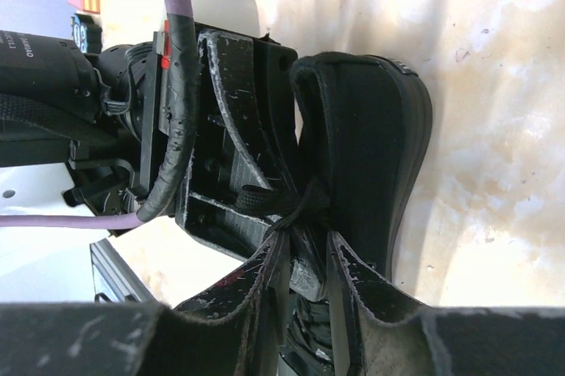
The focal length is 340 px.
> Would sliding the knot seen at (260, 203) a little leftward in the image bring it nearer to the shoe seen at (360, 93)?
no
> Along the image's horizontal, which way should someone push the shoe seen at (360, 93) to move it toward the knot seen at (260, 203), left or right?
left
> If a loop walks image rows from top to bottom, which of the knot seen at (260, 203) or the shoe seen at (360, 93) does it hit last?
the knot
